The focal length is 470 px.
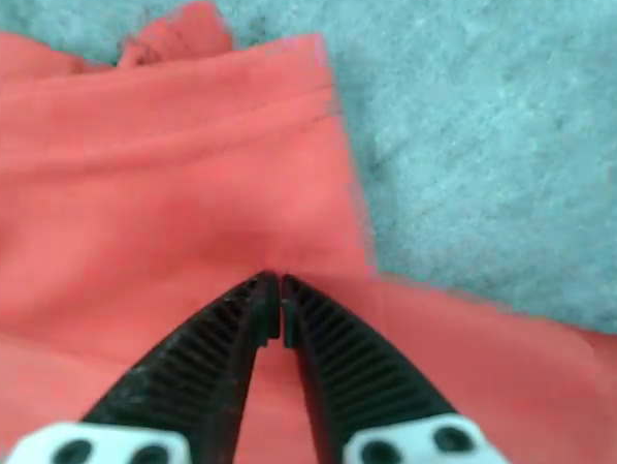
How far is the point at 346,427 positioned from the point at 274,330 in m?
0.052

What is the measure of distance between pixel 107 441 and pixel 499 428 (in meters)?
0.129

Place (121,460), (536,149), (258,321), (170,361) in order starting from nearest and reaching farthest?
(121,460) < (170,361) < (258,321) < (536,149)

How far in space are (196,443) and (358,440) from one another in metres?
0.027

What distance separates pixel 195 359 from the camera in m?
0.097

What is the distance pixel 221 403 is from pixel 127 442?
0.019 m

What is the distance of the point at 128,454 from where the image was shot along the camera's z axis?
0.072 m

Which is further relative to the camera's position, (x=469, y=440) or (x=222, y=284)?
(x=222, y=284)

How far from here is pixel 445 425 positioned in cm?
7.9

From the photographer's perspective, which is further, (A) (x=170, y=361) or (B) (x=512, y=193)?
(B) (x=512, y=193)

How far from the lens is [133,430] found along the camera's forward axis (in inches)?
3.10

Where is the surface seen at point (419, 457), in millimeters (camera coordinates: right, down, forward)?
(17, 35, 73)

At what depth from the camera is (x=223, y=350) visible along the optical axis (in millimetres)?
102

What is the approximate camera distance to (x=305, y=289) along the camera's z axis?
0.129m

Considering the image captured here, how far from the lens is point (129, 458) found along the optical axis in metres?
0.072

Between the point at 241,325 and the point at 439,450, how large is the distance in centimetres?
5.2

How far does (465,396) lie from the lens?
155 mm

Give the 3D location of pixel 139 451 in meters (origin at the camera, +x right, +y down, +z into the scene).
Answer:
(-0.026, 0.034, 0.073)

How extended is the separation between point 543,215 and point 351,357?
95mm

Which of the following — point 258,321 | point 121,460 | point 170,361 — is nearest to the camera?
point 121,460

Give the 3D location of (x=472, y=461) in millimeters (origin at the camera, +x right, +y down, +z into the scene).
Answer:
(25, 35, 73)

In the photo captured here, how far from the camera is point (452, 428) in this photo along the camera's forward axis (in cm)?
7.9

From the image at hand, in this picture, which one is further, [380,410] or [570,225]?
[570,225]
